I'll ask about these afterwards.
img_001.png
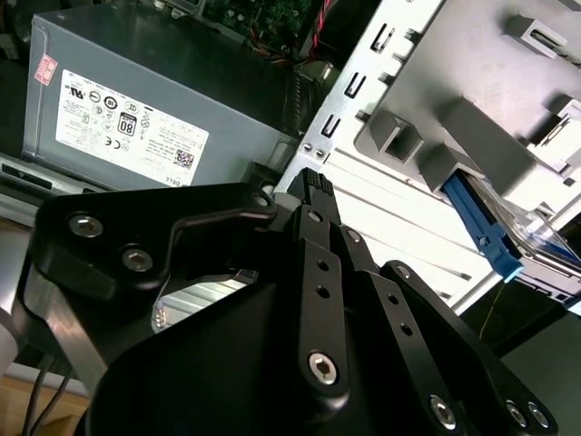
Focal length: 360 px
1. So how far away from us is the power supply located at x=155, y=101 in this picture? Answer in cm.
Close to 18.6 cm.
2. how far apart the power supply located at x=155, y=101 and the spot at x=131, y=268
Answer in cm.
Approximately 14.1 cm.
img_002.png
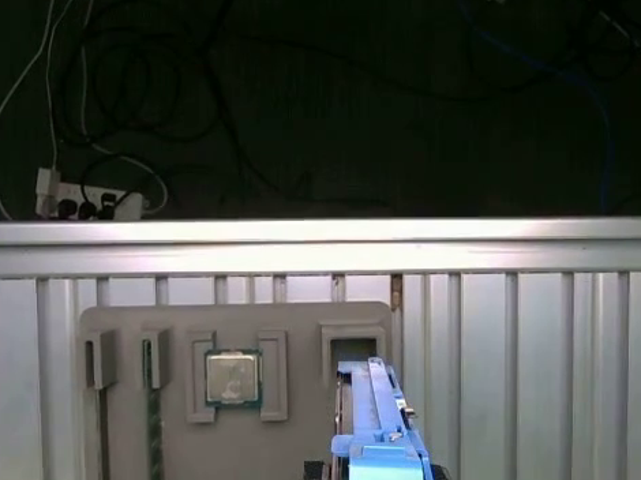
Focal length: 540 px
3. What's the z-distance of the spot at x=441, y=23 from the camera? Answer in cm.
Roughly 122.1 cm.
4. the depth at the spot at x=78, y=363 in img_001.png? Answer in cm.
Maybe 6.8 cm.
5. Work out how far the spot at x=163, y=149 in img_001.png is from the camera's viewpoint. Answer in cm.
I'd say 20.1 cm.
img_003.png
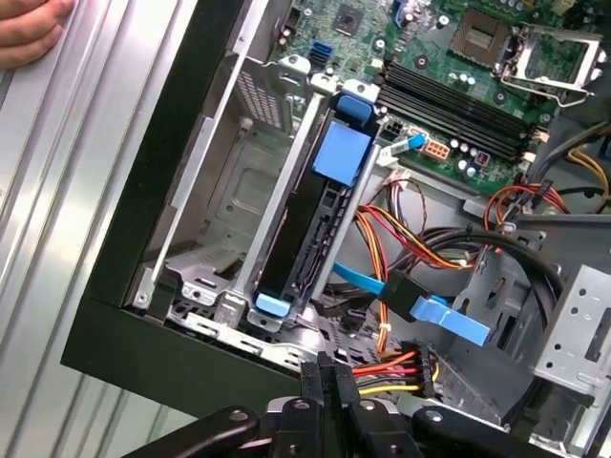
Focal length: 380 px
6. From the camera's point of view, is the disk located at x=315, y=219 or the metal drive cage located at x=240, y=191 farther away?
Probably the metal drive cage.
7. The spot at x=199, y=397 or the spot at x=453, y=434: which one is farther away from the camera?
The spot at x=199, y=397 is farther.
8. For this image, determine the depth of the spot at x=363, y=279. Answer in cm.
That's 23.2 cm.
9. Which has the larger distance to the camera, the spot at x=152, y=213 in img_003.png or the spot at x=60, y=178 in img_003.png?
the spot at x=60, y=178 in img_003.png
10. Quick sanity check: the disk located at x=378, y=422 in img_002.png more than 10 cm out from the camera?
yes
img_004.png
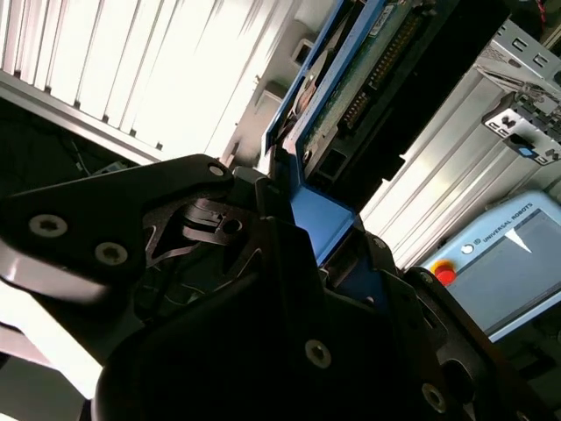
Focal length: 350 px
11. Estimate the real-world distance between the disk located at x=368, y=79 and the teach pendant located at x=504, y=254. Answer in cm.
I'd say 52.1 cm.
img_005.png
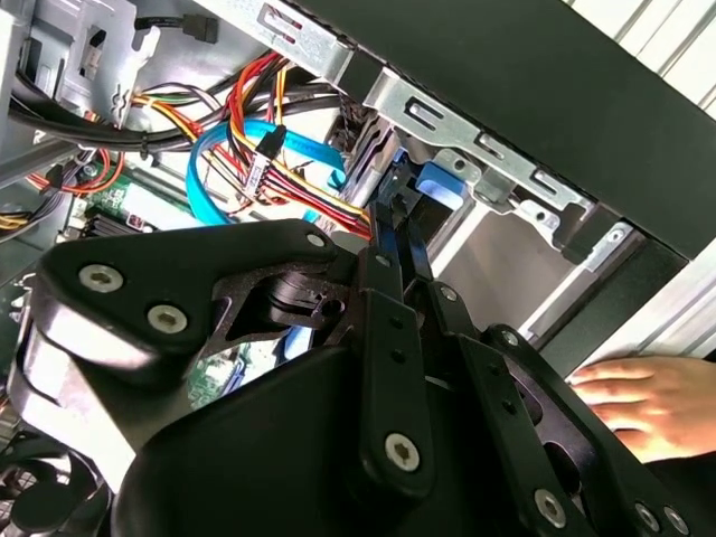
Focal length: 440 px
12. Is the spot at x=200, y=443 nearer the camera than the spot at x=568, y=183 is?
yes
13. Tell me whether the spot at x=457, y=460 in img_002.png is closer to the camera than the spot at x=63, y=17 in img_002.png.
yes
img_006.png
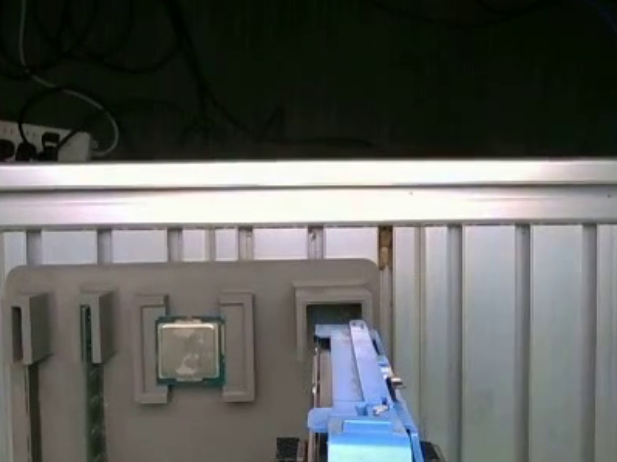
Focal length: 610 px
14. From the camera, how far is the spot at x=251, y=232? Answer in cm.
Estimated at 35.0 cm.
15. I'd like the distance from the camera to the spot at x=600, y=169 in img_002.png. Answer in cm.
It's roughly 121.0 cm from the lens.
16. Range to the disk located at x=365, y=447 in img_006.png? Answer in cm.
I'd say 12.6 cm.
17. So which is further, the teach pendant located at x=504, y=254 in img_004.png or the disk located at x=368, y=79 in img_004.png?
The farther one is the teach pendant.
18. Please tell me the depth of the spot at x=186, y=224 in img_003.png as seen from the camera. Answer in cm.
27.4 cm, roughly.
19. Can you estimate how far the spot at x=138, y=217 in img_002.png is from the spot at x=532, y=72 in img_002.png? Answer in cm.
About 93.6 cm.
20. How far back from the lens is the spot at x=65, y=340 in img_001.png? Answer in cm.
7.1 cm.
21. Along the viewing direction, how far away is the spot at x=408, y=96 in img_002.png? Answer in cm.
121.8 cm.
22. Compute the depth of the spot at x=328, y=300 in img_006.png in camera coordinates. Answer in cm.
Close to 31.9 cm.
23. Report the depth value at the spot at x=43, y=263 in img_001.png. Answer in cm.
Depth: 6.9 cm.
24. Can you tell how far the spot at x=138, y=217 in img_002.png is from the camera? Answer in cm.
Around 121.1 cm.
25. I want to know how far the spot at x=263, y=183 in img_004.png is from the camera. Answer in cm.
11.8 cm from the camera.
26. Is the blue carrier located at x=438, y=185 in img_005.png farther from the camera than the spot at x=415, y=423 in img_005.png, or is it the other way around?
That's the blue carrier located at x=438, y=185 in img_005.png.
